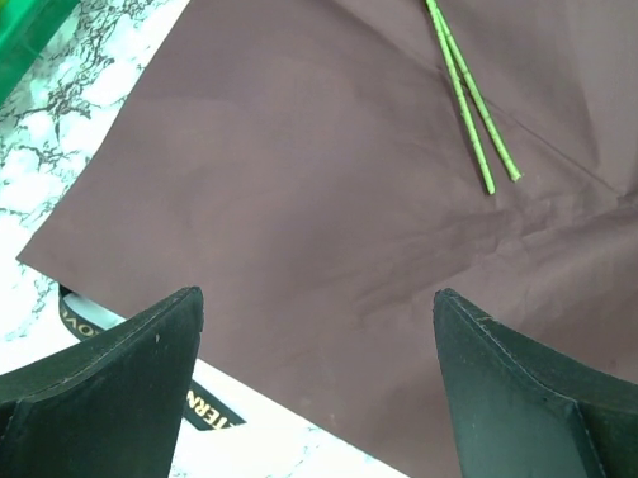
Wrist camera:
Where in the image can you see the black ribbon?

(209, 408)

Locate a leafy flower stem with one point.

no leafy flower stem in this image

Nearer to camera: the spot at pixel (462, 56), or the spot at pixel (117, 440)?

the spot at pixel (117, 440)

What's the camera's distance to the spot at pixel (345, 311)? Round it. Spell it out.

fourteen inches

